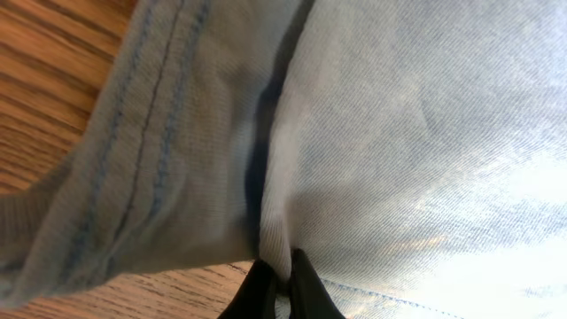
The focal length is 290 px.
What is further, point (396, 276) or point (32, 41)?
point (396, 276)

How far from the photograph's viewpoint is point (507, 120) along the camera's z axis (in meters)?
0.08

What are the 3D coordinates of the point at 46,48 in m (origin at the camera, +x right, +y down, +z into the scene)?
(-0.060, -0.028, 0.071)

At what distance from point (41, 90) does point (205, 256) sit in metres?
0.07

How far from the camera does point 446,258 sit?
0.10 m

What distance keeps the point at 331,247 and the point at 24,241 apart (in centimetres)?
9.2

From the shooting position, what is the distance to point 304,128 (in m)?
0.08

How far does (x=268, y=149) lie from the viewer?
8.2 centimetres

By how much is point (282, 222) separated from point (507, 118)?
0.239 ft

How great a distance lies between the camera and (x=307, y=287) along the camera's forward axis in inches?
2.60

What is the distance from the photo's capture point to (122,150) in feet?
0.25

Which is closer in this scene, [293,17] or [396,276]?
[293,17]

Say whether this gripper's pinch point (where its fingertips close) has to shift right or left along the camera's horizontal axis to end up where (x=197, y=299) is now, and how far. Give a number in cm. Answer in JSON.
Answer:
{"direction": "left", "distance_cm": 3.0}

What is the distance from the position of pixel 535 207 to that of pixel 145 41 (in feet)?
0.42

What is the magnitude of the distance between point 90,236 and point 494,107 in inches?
4.78

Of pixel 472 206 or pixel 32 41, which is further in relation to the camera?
pixel 472 206

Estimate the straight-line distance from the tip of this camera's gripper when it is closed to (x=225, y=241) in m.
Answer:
0.02

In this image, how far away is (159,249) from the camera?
9.0cm

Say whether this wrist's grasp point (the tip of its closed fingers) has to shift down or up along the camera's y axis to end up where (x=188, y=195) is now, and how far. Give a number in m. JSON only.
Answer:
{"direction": "up", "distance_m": 0.024}

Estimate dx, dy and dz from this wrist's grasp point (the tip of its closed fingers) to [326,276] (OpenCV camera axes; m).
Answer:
(0.015, 0.006, 0.003)

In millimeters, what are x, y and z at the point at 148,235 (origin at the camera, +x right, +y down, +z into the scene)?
(-41, 23, 87)

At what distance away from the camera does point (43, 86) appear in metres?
0.07

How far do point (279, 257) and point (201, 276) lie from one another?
31mm

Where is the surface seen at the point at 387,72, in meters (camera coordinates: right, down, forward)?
(0.027, -0.023, 0.075)

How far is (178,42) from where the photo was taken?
6.9 centimetres
